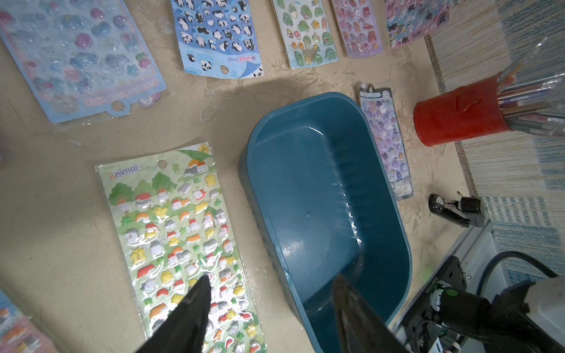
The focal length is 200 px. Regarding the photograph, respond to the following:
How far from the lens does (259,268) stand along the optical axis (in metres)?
0.228

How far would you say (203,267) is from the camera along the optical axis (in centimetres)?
20.3

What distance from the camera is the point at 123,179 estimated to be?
0.181m

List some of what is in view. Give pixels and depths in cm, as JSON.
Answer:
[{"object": "red cup", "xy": [458, 113], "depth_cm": 33.5}]

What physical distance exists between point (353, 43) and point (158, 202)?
0.363 m

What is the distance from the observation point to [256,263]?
227 mm

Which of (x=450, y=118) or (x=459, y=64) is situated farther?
(x=459, y=64)

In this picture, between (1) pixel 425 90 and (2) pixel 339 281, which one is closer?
(2) pixel 339 281

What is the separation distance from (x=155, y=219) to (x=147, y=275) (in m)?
0.047

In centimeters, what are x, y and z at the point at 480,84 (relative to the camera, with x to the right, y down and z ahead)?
(33.7, -13.2, 32.1)

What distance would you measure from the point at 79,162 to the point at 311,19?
0.328 meters

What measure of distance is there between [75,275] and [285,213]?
7.80 inches

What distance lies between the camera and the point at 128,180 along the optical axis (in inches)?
7.17

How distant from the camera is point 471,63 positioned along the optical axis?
0.456 metres

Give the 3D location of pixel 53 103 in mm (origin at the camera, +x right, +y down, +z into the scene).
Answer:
(-182, -53, 163)

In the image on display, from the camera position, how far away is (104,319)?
166mm

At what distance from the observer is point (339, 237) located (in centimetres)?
27.9

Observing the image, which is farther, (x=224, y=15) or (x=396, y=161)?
(x=396, y=161)
